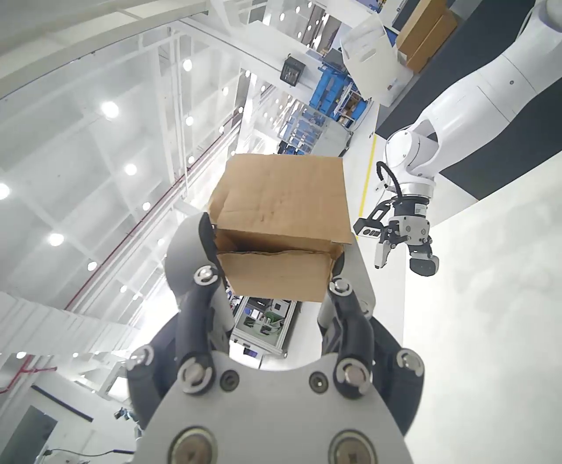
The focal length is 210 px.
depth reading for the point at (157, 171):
703.7 centimetres
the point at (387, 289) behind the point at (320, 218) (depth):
165.7 centimetres
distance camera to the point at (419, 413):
45.1 centimetres
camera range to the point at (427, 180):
38.4 centimetres
